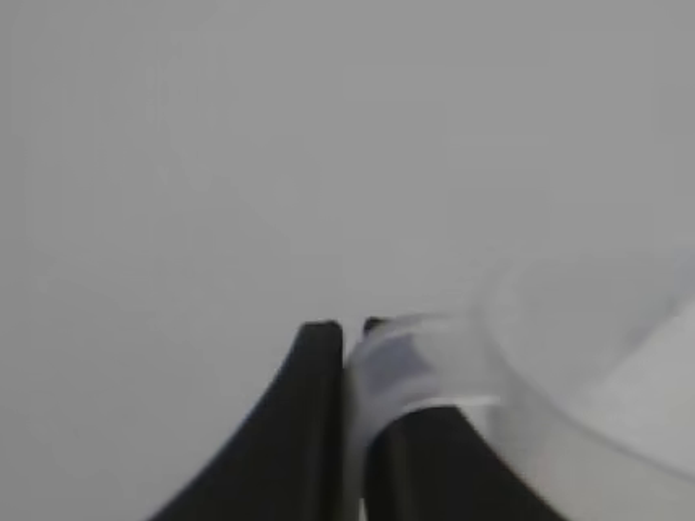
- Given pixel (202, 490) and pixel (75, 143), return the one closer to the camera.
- Pixel (202, 490)
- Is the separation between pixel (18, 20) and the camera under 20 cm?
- No
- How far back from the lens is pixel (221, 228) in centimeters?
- 40.6 cm
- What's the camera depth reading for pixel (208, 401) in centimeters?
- 41.5 cm
